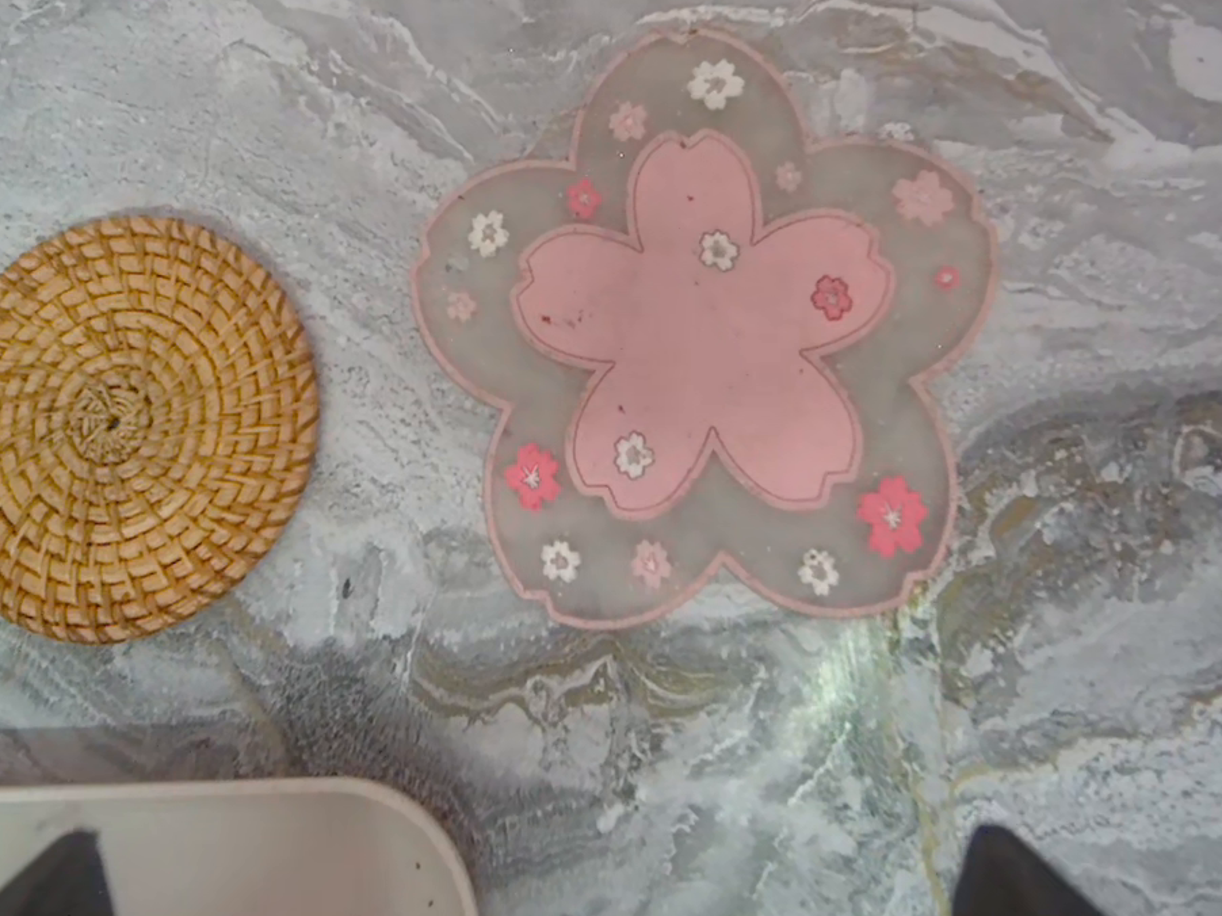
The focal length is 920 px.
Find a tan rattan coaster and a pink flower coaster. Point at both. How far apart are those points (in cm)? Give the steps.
Tan rattan coaster: pixel (125, 394), depth ≈ 24.8 cm
Pink flower coaster: pixel (702, 298), depth ≈ 24.5 cm
Gap in the image plane ≈ 15.8 cm
Depth gap = 24.8 - 24.5 = 0.3 cm
Straight-line distance = sqrt(gap in the image plane^2 + depth gap^2) = sqrt(15.8^2 + 0.3^2) = 15.8 cm
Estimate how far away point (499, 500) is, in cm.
24.0
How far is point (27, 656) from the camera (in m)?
0.241
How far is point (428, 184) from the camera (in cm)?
25.8
